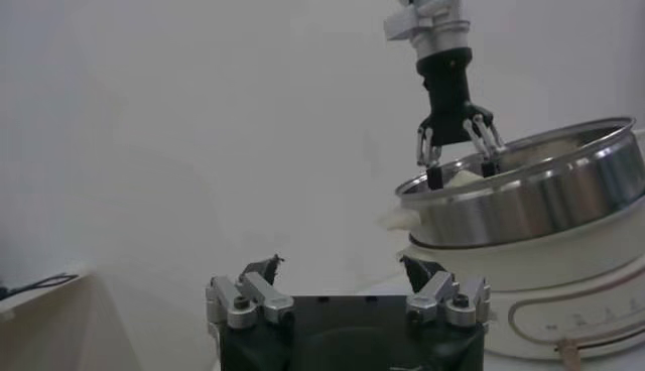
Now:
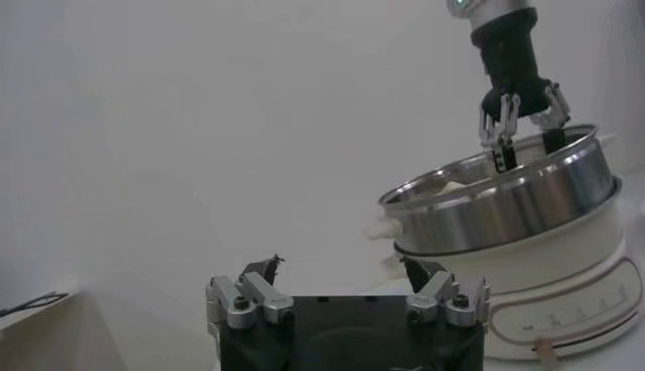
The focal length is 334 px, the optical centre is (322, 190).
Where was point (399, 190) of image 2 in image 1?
[416, 181]
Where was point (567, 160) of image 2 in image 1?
[600, 154]
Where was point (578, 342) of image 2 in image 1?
[604, 344]
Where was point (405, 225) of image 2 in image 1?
[423, 216]
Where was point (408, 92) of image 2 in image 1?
hidden
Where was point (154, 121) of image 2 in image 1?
[166, 105]
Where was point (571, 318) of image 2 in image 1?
[598, 318]
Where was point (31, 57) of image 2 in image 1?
[45, 37]
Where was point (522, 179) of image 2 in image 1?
[549, 173]
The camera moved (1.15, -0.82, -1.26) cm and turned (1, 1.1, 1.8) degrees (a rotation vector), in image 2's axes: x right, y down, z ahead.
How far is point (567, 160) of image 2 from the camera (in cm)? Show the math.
In image 1: (600, 154)
Lens distortion: small
With the camera's turn undone = (600, 154) rotated by (-1, -1.1, -1.8) degrees = (588, 152)
Shift in x = 588 - 567 = 21 px
Pixels from centre = 588 - 322 = 266 px
Depth = (focal length × move right - pixels from centre × move ahead) / shift = (334 × 1.15 - 266 × (-1.26)) / 21 = (384.1 - (-335.16)) / 21 = 719.26 / 21 = 34.3 cm
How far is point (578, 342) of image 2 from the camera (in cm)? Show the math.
In image 1: (604, 344)
Lens distortion: small
With the camera's turn undone = (604, 344) rotated by (-1, -1.1, -1.8) degrees = (600, 340)
Shift in x = 600 - 578 = 22 px
Pixels from centre = 600 - 322 = 278 px
Depth = (focal length × move right - pixels from centre × move ahead) / shift = (334 × 1.15 - 278 × (-1.26)) / 22 = (384.1 - (-350.28)) / 22 = 734.38 / 22 = 33.4 cm
